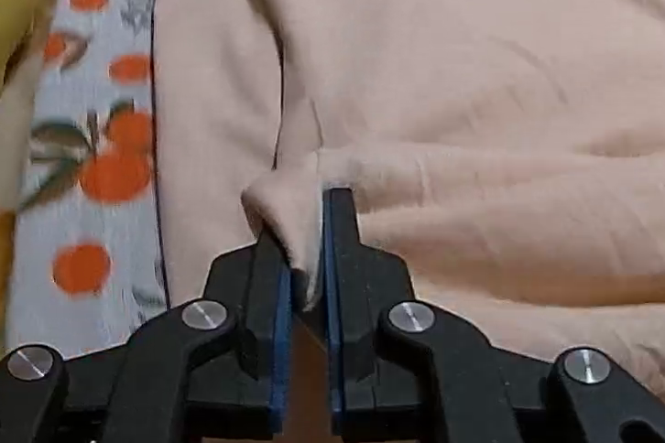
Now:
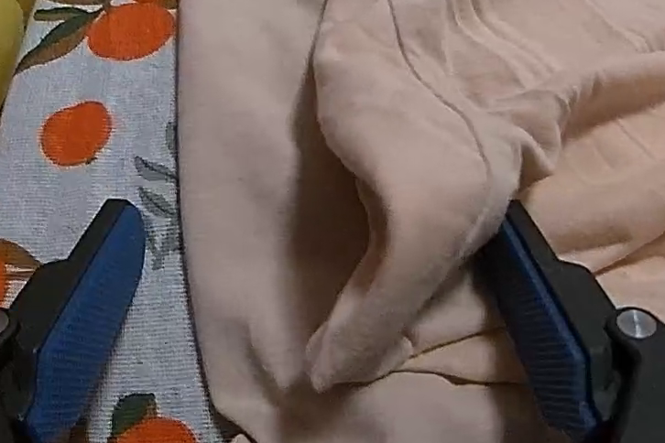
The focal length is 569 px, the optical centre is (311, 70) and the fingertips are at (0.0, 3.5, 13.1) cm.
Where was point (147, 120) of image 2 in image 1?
[138, 257]
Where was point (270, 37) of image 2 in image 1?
[232, 189]
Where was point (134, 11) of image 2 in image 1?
[116, 159]
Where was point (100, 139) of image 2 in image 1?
[102, 273]
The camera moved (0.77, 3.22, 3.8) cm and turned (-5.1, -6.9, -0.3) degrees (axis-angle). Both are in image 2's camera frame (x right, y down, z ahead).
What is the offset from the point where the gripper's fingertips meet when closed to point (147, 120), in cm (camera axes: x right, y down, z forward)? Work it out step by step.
In image 1: (138, 257)
Lens distortion: too large to triangulate
Estimated depth ≈ 14.3 cm
Right of the camera ≈ -4.3 cm
Down from the camera ≈ 1.3 cm
Offset = (right, down, depth) - fingertips = (-4.3, 1.3, 14.3) - (0.0, 3.5, 13.1) = (-4.3, -2.2, 1.2) cm
Would the fingertips close on that exact spot? no
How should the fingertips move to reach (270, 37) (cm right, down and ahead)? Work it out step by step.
In image 1: (232, 189)
Lens distortion: small
Without the rotation = (232, 189) rotated by (5.1, 6.9, 0.3) degrees = (301, 136)
Disparity in y = 136 - 37 = 99 px
Pixels from centre = 136 - 70 = 66 px
Depth = (focal length · move down - pixels from centre · move ahead) / disparity = (569 · 3.22 - 66 · 3.8) / 99 = (1832.18 - 250.8) / 99 = 1581.38 / 99 = 16.0 cm
Right of the camera = (x - centre x) · depth / focal length = (270 - 311) · 16.0 / 569 = -1.2 cm
Down from the camera = (y - centre y) · depth / focal length = (37 - 70) · 16.0 / 569 = -0.9 cm
Offset = (right, down, depth) - fingertips = (-1.2, -0.9, 16.0) - (0.0, 3.5, 13.1) = (-1.2, -4.4, 2.9) cm
Would the fingertips close on that exact spot? no
